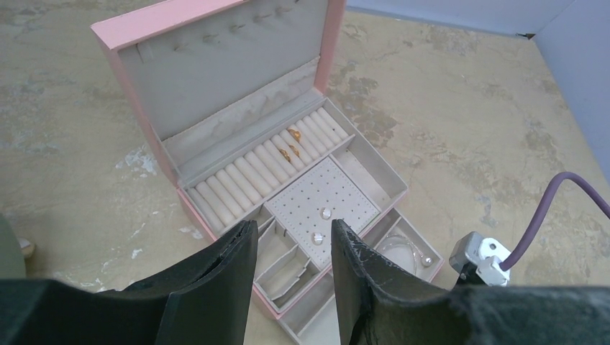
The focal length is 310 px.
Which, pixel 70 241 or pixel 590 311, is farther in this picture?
pixel 70 241

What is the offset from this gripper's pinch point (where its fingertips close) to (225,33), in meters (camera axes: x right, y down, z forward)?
(-0.062, -0.143, 0.108)

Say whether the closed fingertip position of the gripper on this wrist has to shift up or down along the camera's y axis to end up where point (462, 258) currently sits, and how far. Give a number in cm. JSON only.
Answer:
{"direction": "down", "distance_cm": 5.2}

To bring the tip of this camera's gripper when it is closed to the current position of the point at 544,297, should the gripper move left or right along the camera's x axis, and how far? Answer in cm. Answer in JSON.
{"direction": "right", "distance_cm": 3.3}

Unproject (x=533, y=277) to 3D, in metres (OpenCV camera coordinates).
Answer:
(0.366, 0.166, 0.500)

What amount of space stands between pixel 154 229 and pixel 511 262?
0.386 meters

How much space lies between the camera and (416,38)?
659 mm

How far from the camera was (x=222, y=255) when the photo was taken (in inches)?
3.77

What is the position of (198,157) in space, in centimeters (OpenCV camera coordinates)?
(-12.2, -1.9, 33.9)

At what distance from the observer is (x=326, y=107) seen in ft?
1.400

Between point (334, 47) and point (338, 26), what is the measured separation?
0.025 m

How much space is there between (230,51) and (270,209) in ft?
0.545

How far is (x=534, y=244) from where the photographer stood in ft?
1.730

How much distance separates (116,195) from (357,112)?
380 millimetres

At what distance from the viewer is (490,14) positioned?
0.738 m

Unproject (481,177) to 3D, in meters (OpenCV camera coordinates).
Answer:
(0.310, 0.003, 0.555)

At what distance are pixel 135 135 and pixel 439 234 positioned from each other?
46.8 cm

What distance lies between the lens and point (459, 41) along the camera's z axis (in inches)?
27.50

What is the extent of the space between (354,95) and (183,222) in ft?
1.148

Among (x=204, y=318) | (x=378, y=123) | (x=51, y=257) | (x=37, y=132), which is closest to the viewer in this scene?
(x=204, y=318)

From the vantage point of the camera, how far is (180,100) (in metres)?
0.271

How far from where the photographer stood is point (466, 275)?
285 mm

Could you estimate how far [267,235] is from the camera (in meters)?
0.336

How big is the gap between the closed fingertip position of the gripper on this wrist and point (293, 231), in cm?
19.8

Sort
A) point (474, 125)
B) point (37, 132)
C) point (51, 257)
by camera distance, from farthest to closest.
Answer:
point (474, 125) > point (37, 132) > point (51, 257)

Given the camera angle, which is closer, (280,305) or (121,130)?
(280,305)

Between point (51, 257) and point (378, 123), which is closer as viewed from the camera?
point (51, 257)
